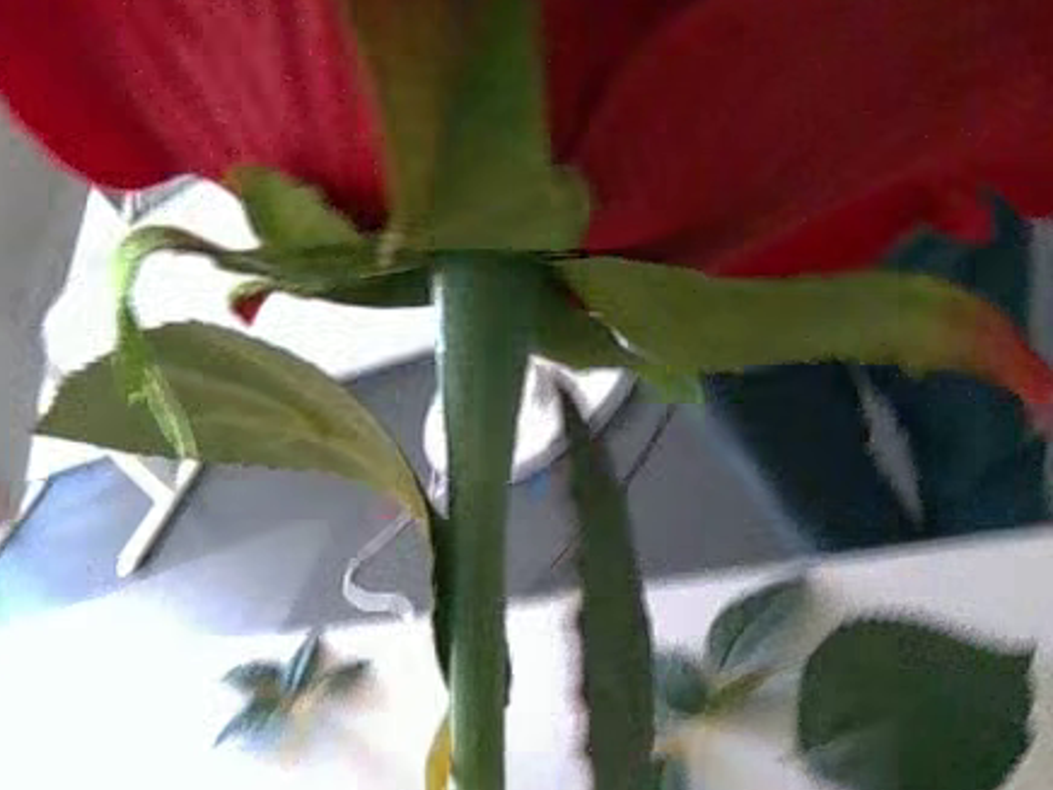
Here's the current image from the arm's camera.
Prompt: Does the right half of the photo contain less or more of the dark leaf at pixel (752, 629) than the left half?
Response: more

Prompt: If the image is split into two equal columns numbered 0 and 1 from the right, which holds the dark leaf, column 0 or column 1?
Response: column 0

